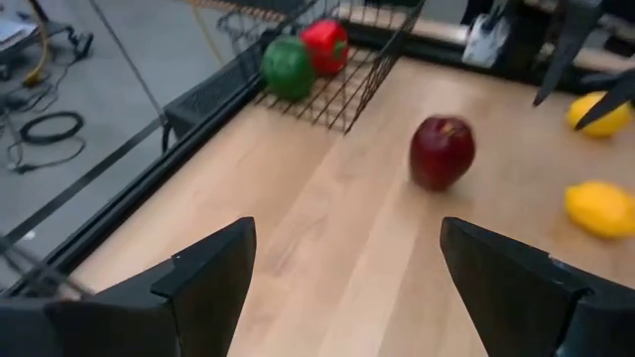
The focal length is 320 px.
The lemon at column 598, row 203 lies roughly 34.9 centimetres from the fingertips.
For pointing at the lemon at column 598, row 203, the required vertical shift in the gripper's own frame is down.
